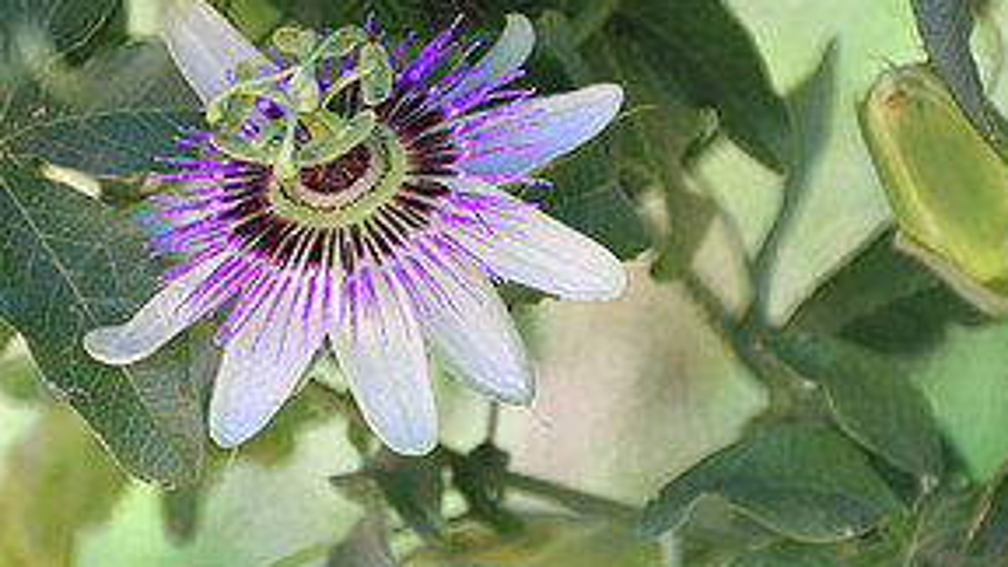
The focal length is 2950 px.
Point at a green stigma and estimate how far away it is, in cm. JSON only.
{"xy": [302, 103], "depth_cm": 37.9}
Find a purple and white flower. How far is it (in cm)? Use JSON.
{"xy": [365, 225], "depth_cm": 40.6}
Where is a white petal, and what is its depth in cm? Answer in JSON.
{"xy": [390, 376], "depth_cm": 39.2}
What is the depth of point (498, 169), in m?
0.394
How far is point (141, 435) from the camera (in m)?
0.385
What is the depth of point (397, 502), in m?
0.450
